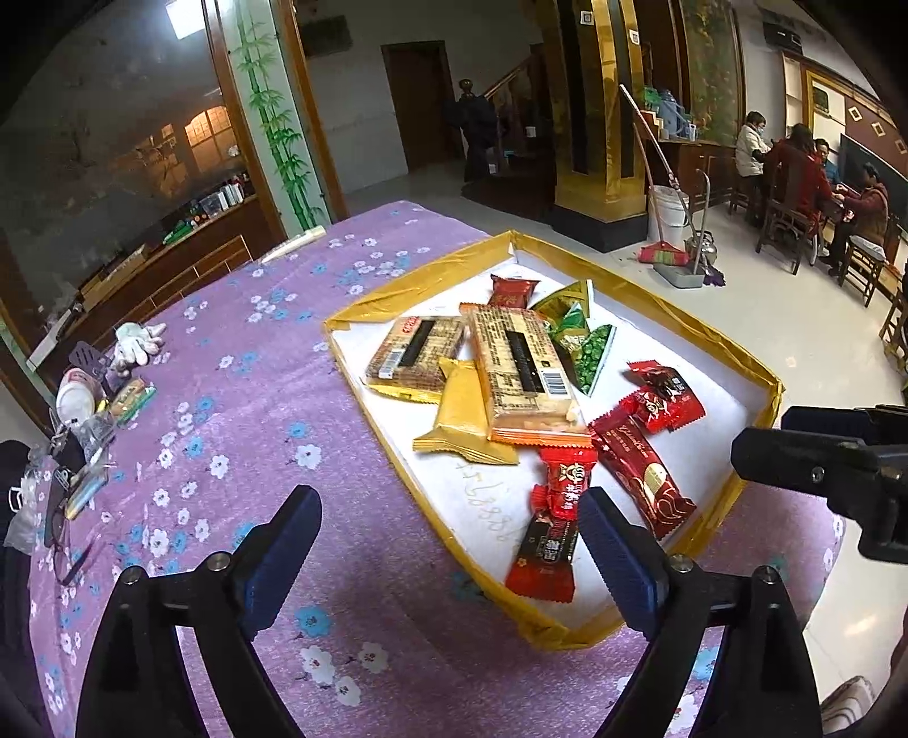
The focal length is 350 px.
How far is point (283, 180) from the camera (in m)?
1.051
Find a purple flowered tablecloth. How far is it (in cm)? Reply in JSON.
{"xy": [255, 397], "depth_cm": 31.1}
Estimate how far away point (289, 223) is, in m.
1.174
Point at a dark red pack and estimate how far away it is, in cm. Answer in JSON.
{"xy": [514, 290], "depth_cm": 29.5}
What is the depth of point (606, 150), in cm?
143.8
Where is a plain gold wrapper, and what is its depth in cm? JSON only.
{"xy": [462, 412], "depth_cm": 21.2}
